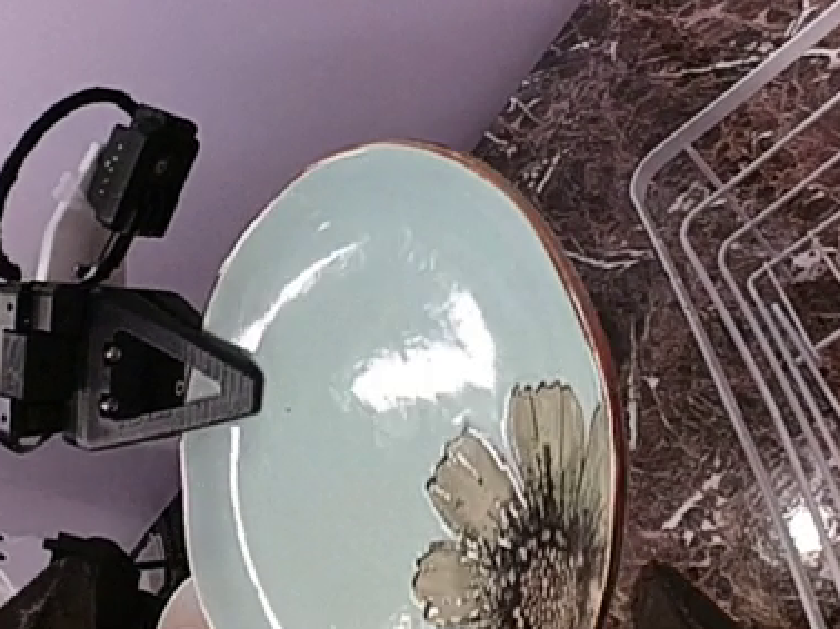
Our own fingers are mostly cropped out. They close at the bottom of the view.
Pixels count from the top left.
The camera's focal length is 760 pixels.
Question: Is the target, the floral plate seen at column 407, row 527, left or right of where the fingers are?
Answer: right

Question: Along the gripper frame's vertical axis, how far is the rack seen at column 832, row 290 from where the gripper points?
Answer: down by 8.9 cm

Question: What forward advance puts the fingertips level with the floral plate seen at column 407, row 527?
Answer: 9.0 cm

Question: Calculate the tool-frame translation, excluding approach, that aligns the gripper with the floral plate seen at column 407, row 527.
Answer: right by 1.3 cm / down by 8.4 cm

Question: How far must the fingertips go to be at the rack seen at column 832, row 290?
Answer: 34.6 cm

